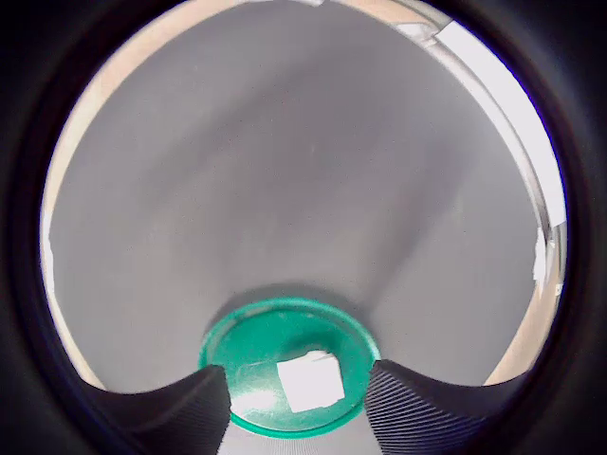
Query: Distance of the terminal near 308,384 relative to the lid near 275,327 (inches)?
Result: 1.3 in
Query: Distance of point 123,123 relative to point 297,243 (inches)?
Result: 5.1 in
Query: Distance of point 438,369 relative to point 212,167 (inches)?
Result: 6.4 in
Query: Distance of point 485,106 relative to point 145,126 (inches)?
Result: 9.5 in
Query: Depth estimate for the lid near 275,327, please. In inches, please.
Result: 4.2 in
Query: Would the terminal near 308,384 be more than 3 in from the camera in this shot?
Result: yes
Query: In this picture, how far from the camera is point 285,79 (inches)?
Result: 4.4 in
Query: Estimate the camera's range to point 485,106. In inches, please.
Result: 5.1 in
